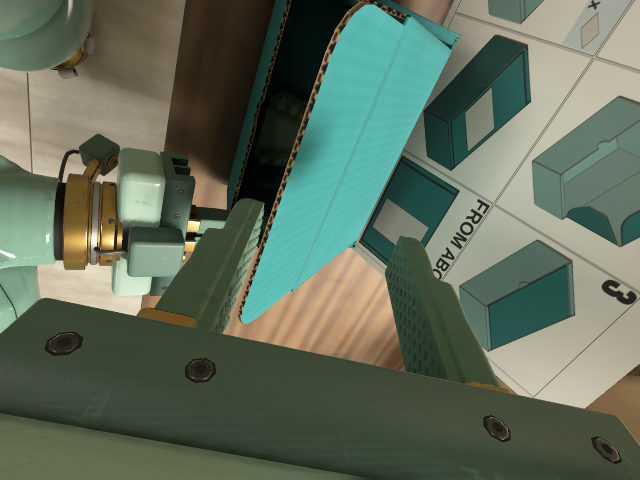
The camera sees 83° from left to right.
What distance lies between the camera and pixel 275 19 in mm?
294

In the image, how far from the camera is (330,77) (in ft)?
0.489

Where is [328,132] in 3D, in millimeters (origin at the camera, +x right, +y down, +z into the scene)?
(4, -53, 177)

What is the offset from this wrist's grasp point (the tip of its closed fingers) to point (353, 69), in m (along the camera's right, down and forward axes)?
(0.012, -0.076, 0.010)

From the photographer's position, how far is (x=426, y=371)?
3.86 inches

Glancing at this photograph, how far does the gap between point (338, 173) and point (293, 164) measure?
63 millimetres

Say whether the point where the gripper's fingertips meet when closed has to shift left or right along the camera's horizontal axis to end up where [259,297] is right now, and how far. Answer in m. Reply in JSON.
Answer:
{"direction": "left", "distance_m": 0.040}

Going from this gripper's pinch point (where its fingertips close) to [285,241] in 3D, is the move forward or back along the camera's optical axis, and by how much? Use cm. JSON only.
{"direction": "forward", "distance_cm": 5.5}

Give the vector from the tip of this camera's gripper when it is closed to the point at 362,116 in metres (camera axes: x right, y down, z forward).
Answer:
(0.021, -0.069, 0.052)

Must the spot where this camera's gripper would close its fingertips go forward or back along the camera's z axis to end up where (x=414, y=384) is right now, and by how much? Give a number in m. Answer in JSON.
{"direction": "back", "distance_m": 0.087}

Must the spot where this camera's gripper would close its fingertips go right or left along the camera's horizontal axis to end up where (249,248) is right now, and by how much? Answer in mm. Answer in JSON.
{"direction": "left", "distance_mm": 27}

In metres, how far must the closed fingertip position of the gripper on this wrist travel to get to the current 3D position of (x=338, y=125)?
0.065

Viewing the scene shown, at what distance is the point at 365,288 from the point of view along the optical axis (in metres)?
0.556

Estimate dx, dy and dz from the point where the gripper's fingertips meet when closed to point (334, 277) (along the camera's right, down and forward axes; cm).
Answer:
(1.8, 5.5, 37.7)

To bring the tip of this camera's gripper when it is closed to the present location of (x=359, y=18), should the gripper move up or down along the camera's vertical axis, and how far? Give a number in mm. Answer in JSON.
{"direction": "up", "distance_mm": 87}

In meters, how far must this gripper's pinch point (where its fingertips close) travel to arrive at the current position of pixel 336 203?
0.103

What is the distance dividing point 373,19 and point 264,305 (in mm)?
172

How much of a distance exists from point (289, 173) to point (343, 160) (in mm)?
61

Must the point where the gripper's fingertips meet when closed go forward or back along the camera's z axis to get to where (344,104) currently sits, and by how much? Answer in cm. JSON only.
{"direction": "forward", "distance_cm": 2.2}

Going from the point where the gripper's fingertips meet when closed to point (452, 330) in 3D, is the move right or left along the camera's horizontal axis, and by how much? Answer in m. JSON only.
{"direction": "right", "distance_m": 0.034}
